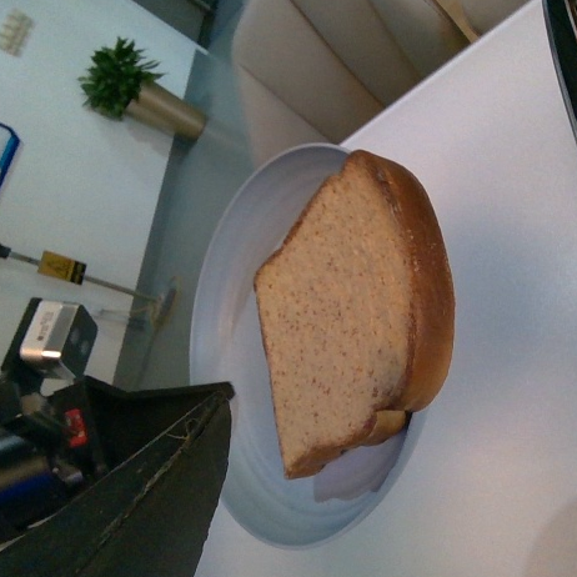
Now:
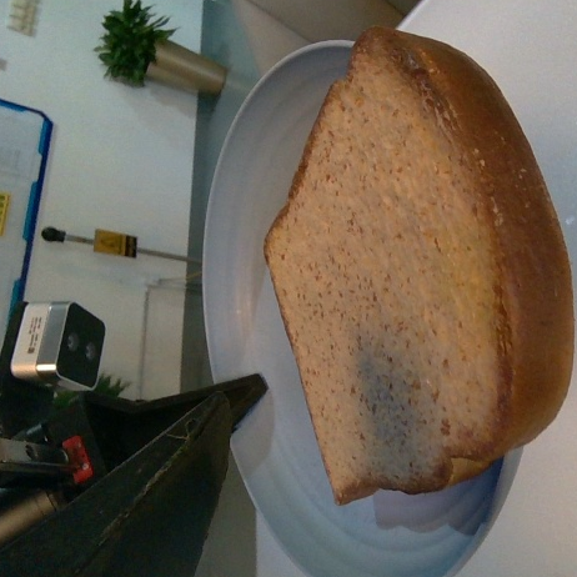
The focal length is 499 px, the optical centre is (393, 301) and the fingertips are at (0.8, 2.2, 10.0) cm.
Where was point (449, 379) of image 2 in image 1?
[381, 361]
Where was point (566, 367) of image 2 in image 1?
[447, 355]
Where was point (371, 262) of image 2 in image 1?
[340, 290]
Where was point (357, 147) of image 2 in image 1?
[341, 217]
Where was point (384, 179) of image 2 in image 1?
[355, 239]
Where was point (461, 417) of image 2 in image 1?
[385, 384]
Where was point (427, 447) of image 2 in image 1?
[362, 409]
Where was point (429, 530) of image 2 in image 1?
[355, 497]
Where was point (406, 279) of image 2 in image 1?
[361, 300]
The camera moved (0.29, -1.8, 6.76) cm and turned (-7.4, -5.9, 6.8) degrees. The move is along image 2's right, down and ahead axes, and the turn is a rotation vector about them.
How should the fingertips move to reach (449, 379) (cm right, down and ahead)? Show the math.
Match in image 1: (381, 361)
Lens distortion: small
Without the rotation = (381, 361) rotated by (7.4, 5.9, -6.8) degrees = (436, 294)
Disparity in y = 294 - 379 = -85 px
Pixels from centre = 294 - 301 = -7 px
Depth = (focal length * move down - pixels from centre * move ahead) / disparity = (499 * (-1.8) - (-7) * 6.76) / (-85) = (-898.2 - (-47.32)) / (-85) = -850.88 / (-85) = 10.0 cm
Right of the camera = (x - centre x) * depth / focal length = (449 - 393) * 10.0 / 499 = 1.1 cm
Down from the camera = (y - centre y) * depth / focal length = (379 - 301) * 10.0 / 499 = 1.6 cm
Offset = (right, down, depth) - fingertips = (1.1, 1.6, 10.0) - (0.8, 2.2, 10.0) = (0.3, -0.6, 0.0) cm
Would the fingertips close on that exact spot? yes
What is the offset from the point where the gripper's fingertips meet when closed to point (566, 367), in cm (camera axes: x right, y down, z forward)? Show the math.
Match in image 1: (447, 355)
Lens distortion: small
Without the rotation = (447, 355) rotated by (7.4, 5.9, -6.8) degrees = (502, 281)
Disparity in y = 281 - 367 = -86 px
Pixels from centre = 281 - 301 = -20 px
Depth = (focal length * move down - pixels from centre * move ahead) / disparity = (499 * (-1.8) - (-20) * 6.76) / (-86) = (-898.2 - (-135.2)) / (-86) = -763 / (-86) = 8.9 cm
Right of the camera = (x - centre x) * depth / focal length = (566 - 393) * 8.9 / 499 = 3.1 cm
Down from the camera = (y - centre y) * depth / focal length = (367 - 301) * 8.9 / 499 = 1.2 cm
Offset = (right, down, depth) - fingertips = (3.1, 1.2, 8.9) - (0.8, 2.2, 10.0) = (2.3, -1.0, -1.1) cm
Would the fingertips close on that exact spot? maybe
